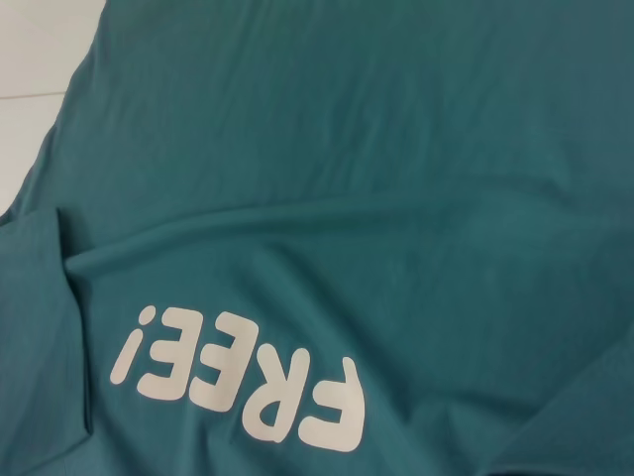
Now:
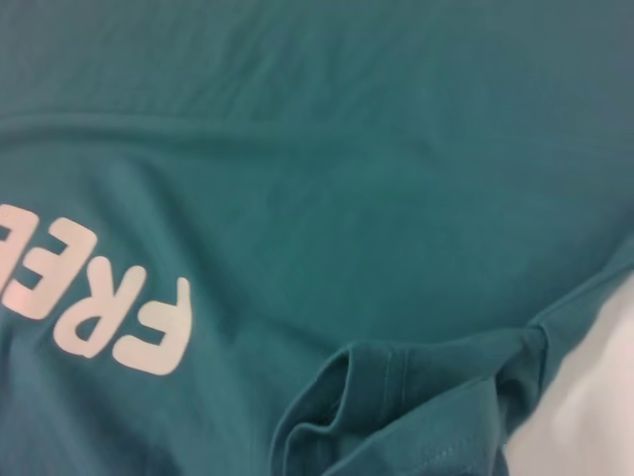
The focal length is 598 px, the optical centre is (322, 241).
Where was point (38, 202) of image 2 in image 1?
[198, 301]
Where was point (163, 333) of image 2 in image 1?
[340, 410]
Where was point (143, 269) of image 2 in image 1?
[306, 351]
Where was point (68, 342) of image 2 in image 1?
[257, 430]
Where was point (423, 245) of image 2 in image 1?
[576, 289]
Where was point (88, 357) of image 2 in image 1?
[278, 442]
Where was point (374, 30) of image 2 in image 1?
[473, 73]
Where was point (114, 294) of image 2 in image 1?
[286, 378]
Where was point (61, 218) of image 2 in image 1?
[223, 313]
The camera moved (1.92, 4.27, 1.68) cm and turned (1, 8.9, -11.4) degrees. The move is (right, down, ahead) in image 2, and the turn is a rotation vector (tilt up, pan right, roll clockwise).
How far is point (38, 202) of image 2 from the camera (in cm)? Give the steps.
Same point in image 1: (198, 301)
Lens distortion: small
With the camera's turn undone = (198, 301) rotated by (-1, -8.9, 11.4) degrees = (86, 278)
Parallax in y = 278 - 202 = 76 px
Pixels from centre = 278 - 241 = 37 px
Depth = (focal length * move down - pixels from centre * move ahead) / parallax = (598 * 4.27 - 37 * 1.68) / 76 = (2553.46 - 62.16) / 76 = 2491.3 / 76 = 32.8 cm
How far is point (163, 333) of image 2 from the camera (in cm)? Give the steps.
Same point in image 1: (340, 410)
Lens distortion: small
With the camera's turn undone = (340, 410) rotated by (-1, -8.9, 11.4) degrees = (212, 414)
Parallax in y = 414 - 333 = 81 px
Pixels from centre = 414 - 241 = 173 px
Depth = (focal length * move down - pixels from centre * move ahead) / parallax = (598 * 4.27 - 173 * 1.68) / 81 = (2553.46 - 290.64) / 81 = 2262.82 / 81 = 27.9 cm
